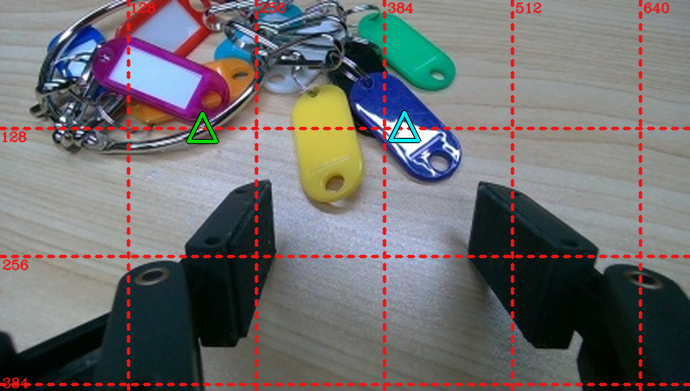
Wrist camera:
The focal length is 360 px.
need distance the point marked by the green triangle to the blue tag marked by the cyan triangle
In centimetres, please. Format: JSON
{"answer_cm": 7.0}

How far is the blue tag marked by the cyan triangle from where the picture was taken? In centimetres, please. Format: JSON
{"answer_cm": 12.3}

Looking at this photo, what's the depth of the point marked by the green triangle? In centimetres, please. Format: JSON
{"answer_cm": 12.4}

